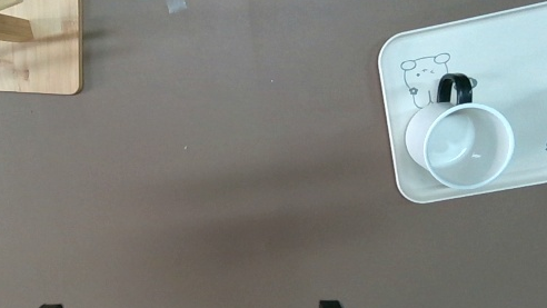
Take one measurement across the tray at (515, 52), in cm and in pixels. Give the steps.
Physical size ≈ 22.2 cm
Edge pixels: (472, 18), (501, 189)
Apparent size = sqrt((501 - 472)^2 + (189 - 18)^2) = 173 px
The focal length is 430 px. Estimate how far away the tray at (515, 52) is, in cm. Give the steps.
Depth = focal length * physical size / apparent size = 430 * 22.2 / 173 = 55.2 cm
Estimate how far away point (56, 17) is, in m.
0.570
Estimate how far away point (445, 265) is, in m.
0.580
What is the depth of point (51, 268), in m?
0.638
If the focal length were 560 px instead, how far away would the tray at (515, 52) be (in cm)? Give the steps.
Depth = focal length * physical size / apparent size = 560 * 22.2 / 173 = 71.9 cm
